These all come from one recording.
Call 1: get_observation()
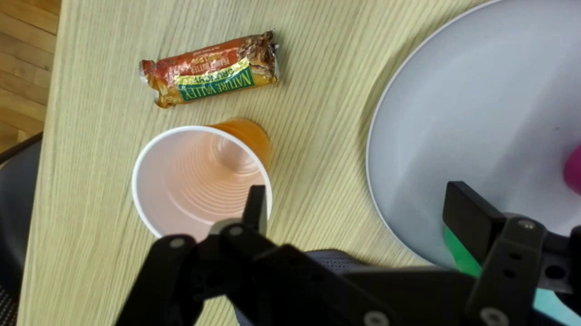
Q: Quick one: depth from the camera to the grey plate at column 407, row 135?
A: Looks like 31.0 cm.
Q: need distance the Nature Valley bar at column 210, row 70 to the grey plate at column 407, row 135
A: Just about 18.7 cm.
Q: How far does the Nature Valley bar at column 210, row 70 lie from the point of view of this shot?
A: Close to 28.6 cm.
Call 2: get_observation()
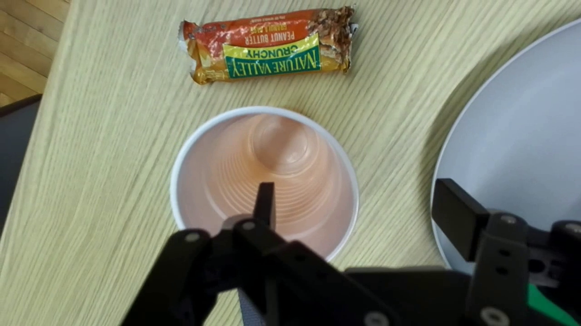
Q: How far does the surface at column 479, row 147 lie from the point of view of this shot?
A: Looks like 26.3 cm.
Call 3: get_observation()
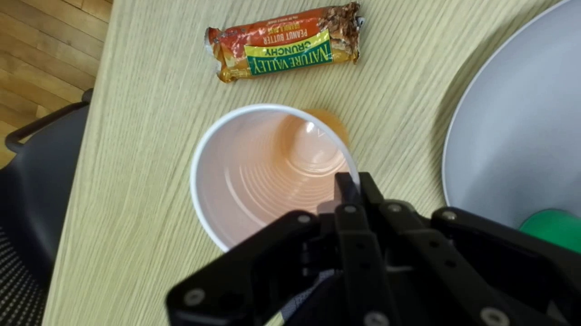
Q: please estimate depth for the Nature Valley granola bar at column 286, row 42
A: Depth: 26.1 cm.
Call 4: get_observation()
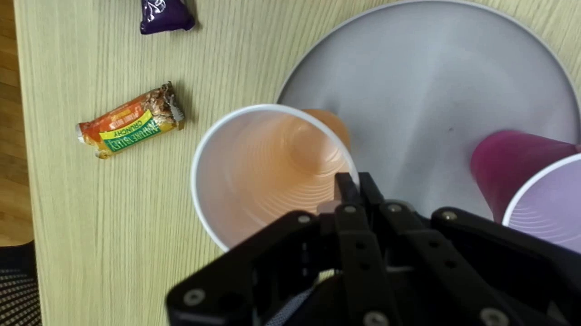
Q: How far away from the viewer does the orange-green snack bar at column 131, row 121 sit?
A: It's 33.4 cm away.
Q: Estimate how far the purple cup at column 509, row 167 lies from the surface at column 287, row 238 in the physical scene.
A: Somewhere around 16.3 cm.
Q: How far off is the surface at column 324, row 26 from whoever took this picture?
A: 29.5 cm, roughly.
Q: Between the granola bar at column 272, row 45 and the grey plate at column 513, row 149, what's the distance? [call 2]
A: I'd say 20.3 cm.
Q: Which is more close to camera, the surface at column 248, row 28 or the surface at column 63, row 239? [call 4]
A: Closer: the surface at column 248, row 28
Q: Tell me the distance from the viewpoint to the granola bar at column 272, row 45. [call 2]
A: Roughly 23.2 cm from the viewpoint.
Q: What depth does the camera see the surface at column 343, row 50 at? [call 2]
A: I'd say 23.6 cm.
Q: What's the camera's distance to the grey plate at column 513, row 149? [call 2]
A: The depth is 26.2 cm.
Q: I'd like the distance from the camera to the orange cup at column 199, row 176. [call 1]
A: Somewhere near 29.7 cm.
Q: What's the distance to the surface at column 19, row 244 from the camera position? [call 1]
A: Maybe 70.9 cm.
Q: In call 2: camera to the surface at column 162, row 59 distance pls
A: Depth: 26.5 cm.
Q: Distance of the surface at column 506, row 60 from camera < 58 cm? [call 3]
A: yes
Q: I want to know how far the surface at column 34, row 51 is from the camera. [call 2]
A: 103.2 cm from the camera.
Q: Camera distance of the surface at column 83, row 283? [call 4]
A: About 45.1 cm from the camera.
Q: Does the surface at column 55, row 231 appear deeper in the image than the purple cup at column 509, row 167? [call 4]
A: yes
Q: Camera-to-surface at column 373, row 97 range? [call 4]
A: 30.0 cm from the camera.
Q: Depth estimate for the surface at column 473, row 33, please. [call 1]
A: Close to 28.3 cm.
